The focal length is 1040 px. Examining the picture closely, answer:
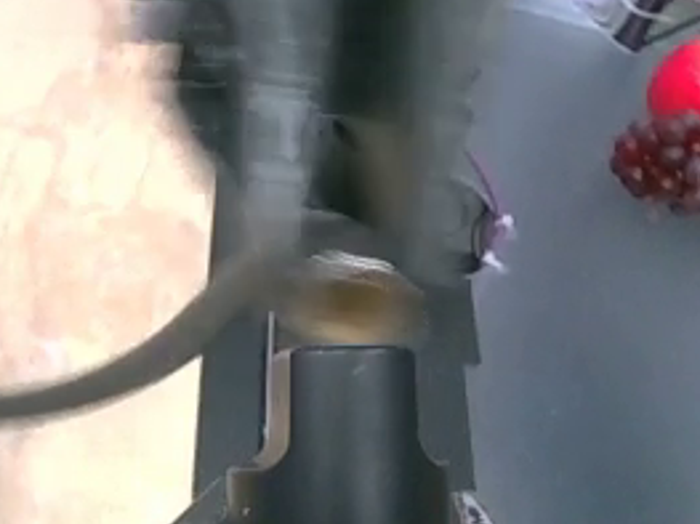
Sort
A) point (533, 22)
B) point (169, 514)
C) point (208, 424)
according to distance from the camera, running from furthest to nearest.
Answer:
point (533, 22), point (208, 424), point (169, 514)

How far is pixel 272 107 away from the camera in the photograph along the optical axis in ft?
0.605

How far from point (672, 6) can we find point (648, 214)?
9.20 inches

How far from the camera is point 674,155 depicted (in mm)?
727

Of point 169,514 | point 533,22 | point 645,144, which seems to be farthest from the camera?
point 533,22

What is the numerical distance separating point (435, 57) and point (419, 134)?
0.050 ft

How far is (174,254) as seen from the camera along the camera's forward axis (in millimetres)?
609

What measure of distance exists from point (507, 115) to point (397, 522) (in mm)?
683

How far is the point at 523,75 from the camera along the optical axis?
2.654 feet

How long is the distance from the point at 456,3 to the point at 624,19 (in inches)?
28.73

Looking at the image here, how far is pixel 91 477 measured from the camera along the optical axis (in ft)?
1.661

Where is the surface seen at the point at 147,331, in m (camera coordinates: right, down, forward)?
(-0.109, 0.038, 0.569)

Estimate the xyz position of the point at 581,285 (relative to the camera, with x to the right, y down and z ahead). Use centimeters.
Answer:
(15.4, 1.6, 68.2)

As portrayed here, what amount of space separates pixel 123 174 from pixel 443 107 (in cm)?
46.9

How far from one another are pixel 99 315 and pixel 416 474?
0.475m

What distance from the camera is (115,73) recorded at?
2.259 ft

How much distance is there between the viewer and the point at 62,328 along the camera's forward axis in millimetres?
554

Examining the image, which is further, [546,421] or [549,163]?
[549,163]

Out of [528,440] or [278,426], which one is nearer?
[278,426]

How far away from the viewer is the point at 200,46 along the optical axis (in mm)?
223

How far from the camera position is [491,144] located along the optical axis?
29.32 inches

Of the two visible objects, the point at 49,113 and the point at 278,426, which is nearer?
the point at 278,426

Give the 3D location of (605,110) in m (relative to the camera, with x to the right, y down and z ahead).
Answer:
(0.201, -0.119, 0.815)
